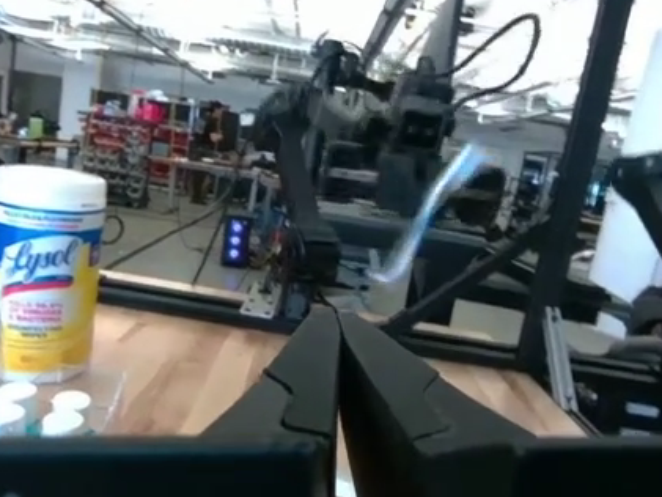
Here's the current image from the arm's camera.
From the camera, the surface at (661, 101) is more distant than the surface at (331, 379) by 3141 millimeters.
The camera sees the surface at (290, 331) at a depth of 591 millimeters.
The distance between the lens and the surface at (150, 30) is 4335 millimeters.
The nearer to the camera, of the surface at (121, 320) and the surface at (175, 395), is the surface at (175, 395).
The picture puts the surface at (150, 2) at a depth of 4278 millimeters.
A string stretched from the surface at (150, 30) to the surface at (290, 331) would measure 4526 millimeters.
